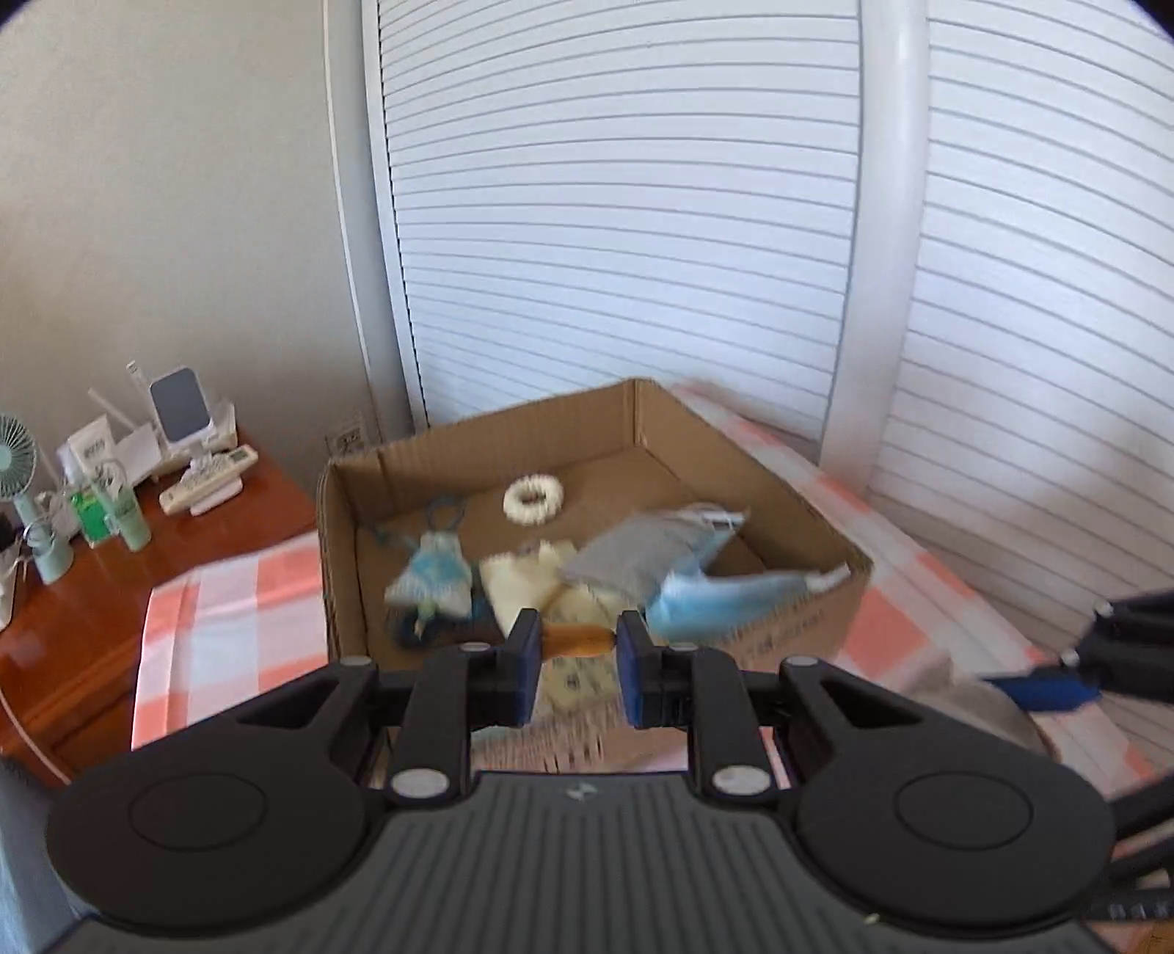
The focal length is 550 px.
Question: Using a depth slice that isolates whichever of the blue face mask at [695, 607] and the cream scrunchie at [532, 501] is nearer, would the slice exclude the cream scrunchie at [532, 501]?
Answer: Yes.

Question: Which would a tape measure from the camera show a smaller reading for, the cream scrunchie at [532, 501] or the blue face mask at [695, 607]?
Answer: The blue face mask.

